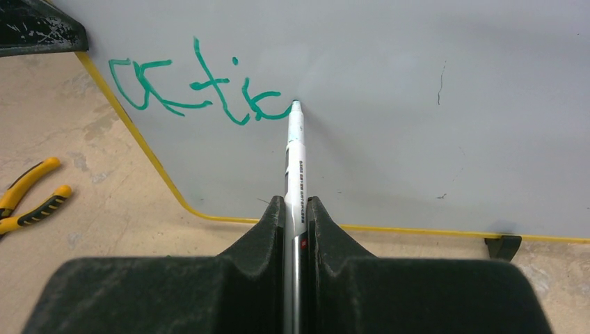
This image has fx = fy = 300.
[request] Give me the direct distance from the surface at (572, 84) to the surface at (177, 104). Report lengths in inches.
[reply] 8.1 inches
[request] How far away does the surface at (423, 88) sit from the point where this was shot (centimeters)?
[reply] 15.2 centimeters
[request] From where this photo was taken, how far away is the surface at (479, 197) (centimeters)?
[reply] 20.6 centimeters
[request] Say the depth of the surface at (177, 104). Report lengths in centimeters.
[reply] 18.2 centimeters
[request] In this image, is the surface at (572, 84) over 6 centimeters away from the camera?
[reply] yes
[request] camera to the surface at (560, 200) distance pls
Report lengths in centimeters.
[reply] 19.7 centimeters
